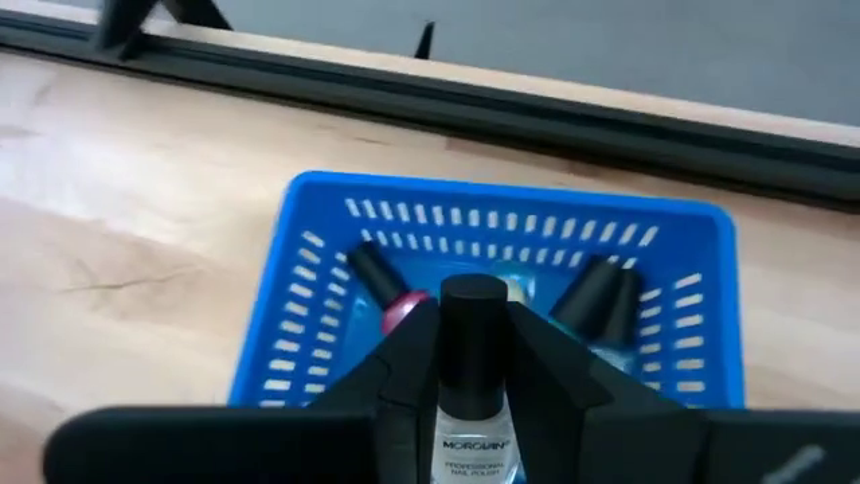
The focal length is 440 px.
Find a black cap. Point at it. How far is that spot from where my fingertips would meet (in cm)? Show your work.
Where the fingertips would meet: pixel (473, 319), depth: about 10.9 cm
Black cap: pixel (473, 307), depth: about 9.2 cm
Forward = object depth - fingertip depth = 9.2 - 10.9 = -1.7 cm
Right of the fingertips: about -0.2 cm
Down from the fingertips: about -0.5 cm
Distance = sqrt(forward^2 + right^2 + down^2) = sqrt((-1.7)^2 + (-0.2)^2 + (-0.5)^2) = 1.8 cm
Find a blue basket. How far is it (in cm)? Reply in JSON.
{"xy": [449, 227], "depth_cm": 17.5}
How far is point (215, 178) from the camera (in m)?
0.240
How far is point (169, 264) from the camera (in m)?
0.227
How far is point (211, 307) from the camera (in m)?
0.216
